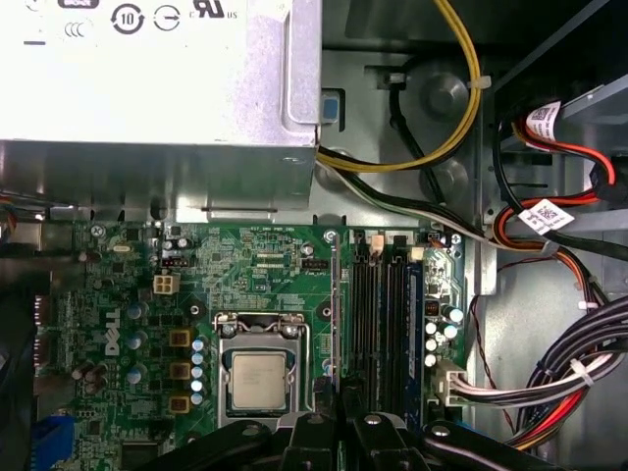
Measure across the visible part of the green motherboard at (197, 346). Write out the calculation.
True size ~ 23.5 cm
Opposite edges: (54, 346), (462, 346)
Size in pixels = 462 - 54 = 408 px
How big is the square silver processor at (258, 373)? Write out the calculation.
True size ~ 3.2 cm
Opposite edges: (258, 352), (258, 409)
Size in pixels = 409 - 352 = 57 px
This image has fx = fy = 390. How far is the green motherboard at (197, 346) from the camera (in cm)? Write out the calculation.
Distance = focal length * true size / size in pixels = 390 * 23.5 / 408 = 22.5 cm
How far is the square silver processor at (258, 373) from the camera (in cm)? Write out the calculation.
Distance = focal length * true size / size in pixels = 390 * 3.2 / 57 = 21.9 cm
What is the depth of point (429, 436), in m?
0.102
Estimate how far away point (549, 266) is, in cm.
24.4
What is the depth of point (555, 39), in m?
0.178
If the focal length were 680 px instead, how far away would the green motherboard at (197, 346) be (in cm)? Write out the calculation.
Distance = focal length * true size / size in pixels = 680 * 23.5 / 408 = 39.2 cm
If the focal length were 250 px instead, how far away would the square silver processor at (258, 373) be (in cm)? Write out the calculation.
Distance = focal length * true size / size in pixels = 250 * 3.2 / 57 = 14.0 cm
